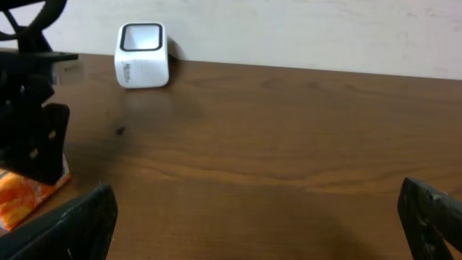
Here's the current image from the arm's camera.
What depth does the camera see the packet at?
25.6 centimetres
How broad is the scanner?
8.9 centimetres
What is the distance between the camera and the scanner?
47.6 centimetres
